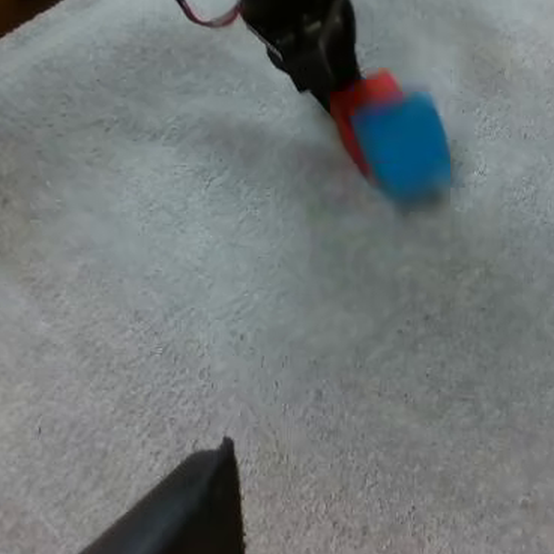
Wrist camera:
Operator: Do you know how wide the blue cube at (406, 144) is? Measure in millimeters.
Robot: I'd put it at 45 mm.
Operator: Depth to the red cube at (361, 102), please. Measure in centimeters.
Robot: Looks like 50.5 cm.
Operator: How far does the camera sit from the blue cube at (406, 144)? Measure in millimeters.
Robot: 485 mm, roughly.
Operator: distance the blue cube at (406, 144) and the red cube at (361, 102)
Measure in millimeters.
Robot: ~41 mm
